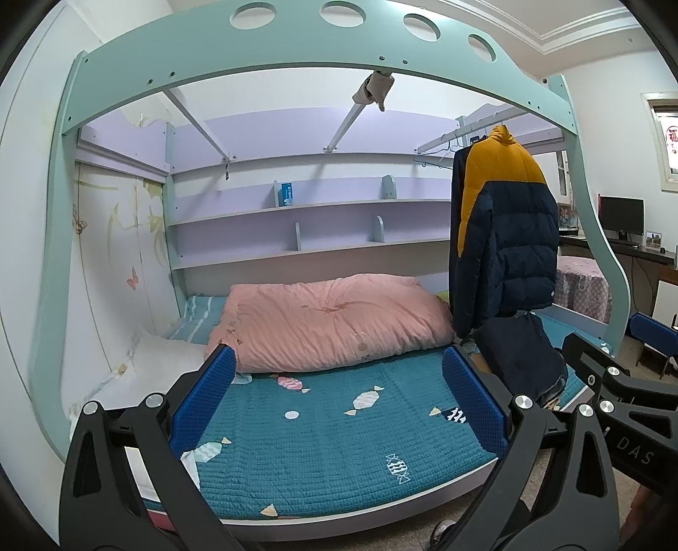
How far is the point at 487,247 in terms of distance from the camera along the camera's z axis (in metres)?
0.78

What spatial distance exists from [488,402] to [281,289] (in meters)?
1.16

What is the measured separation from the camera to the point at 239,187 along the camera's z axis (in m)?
1.34

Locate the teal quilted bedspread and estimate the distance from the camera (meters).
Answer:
(330, 428), 0.642 meters

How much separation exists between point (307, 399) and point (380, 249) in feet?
3.21

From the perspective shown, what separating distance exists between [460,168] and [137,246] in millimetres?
1413

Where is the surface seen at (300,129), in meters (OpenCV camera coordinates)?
(-0.229, -0.819, 1.314)

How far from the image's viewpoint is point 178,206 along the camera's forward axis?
4.197 ft

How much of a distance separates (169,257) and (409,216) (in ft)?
4.74

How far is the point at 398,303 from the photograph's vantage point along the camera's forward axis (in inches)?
39.88

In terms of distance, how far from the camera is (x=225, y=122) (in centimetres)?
121.2

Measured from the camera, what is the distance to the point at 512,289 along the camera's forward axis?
35.50 inches

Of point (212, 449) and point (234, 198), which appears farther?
point (234, 198)

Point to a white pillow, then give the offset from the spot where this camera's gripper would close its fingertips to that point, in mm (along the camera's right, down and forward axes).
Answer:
(160, 360), offset (-667, 293, 624)

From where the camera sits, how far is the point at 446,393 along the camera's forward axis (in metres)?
0.73

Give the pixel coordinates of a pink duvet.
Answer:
(330, 322)

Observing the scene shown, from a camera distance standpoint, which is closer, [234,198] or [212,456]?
[212,456]

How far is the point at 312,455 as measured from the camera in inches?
21.32

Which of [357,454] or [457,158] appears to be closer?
[357,454]

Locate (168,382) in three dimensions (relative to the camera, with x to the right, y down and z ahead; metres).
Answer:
(-0.587, 0.373, 0.683)
